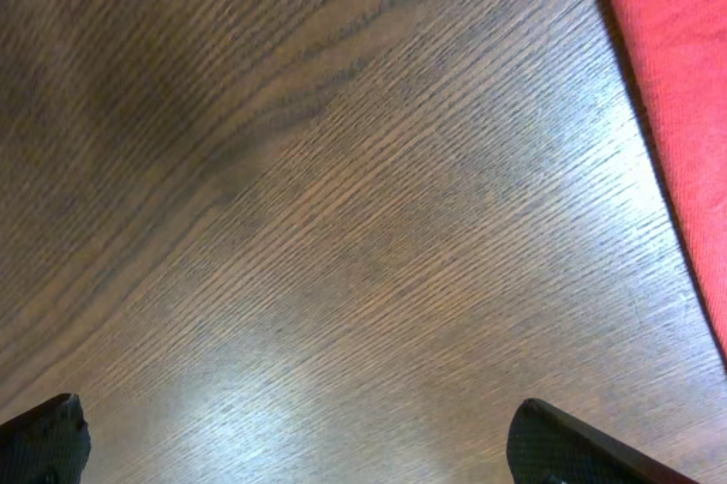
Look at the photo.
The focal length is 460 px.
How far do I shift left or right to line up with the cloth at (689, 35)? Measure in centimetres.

right 10.7 cm

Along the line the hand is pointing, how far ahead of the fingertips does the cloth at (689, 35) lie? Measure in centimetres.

6.6 cm

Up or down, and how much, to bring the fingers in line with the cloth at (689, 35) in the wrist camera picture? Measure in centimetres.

up 7.3 cm

